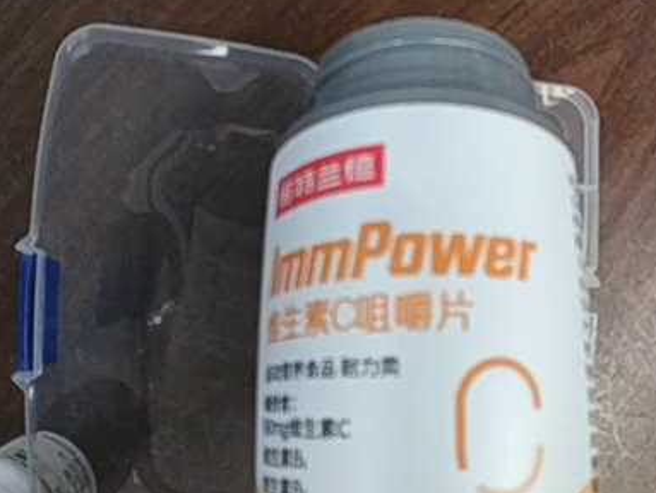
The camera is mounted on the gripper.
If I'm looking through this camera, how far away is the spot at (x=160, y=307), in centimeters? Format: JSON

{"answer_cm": 14.9}

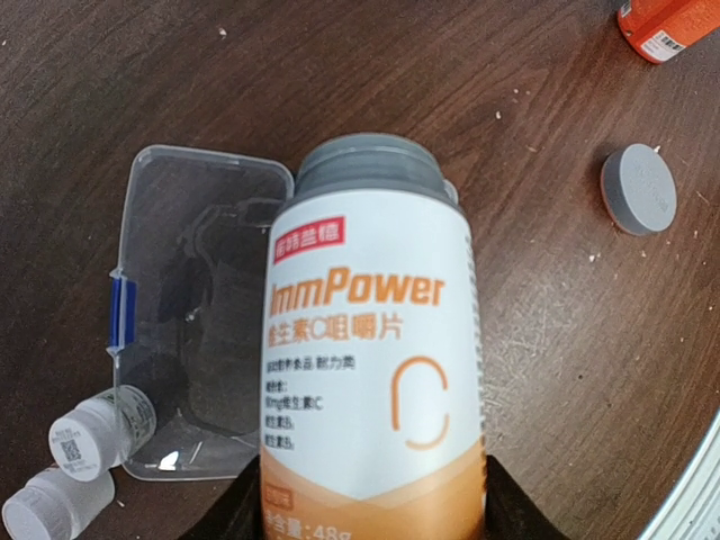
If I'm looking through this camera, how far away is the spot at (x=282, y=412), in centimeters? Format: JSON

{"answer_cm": 6.7}

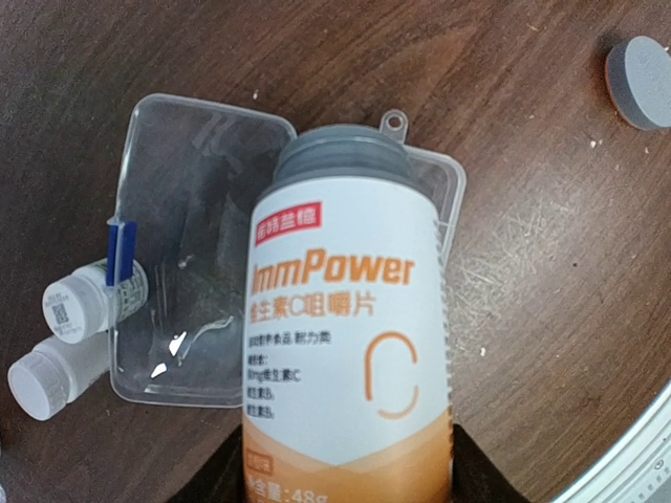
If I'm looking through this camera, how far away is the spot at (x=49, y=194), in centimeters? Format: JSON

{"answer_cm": 14.6}

